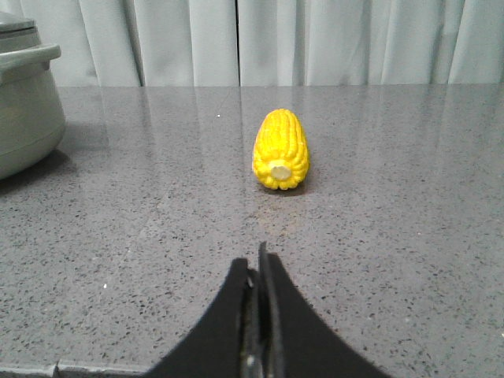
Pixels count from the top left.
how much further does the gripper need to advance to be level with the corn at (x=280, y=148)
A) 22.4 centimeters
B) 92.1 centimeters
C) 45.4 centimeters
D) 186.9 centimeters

A

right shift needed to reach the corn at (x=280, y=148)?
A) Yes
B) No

A

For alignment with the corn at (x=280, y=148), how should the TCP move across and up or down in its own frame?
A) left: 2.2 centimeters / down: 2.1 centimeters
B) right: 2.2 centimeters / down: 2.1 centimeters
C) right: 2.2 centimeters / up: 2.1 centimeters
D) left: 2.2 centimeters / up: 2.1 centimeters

B

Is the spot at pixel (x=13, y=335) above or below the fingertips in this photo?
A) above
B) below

B

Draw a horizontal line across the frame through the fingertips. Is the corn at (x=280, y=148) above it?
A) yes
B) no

A

